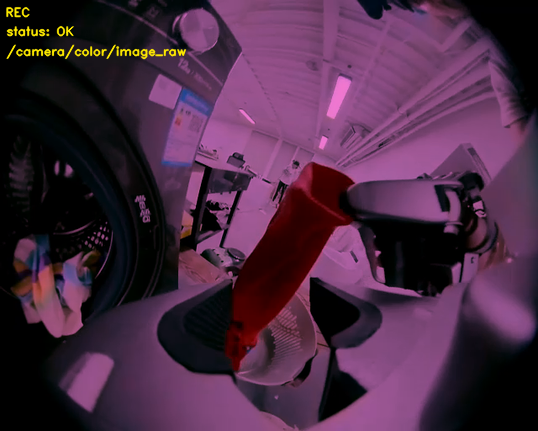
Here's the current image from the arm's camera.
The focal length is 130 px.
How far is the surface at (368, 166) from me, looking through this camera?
2.53 metres

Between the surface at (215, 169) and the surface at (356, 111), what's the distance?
2.88 metres

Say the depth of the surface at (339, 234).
2.01 metres

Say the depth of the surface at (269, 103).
2.88 metres

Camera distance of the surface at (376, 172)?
2.02 metres

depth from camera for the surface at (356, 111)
1.74 metres

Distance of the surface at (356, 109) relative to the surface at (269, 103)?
2.37 metres

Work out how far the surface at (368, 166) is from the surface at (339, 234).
2.02 metres

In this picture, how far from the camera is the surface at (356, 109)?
1.71 metres

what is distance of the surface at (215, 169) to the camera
0.59 metres

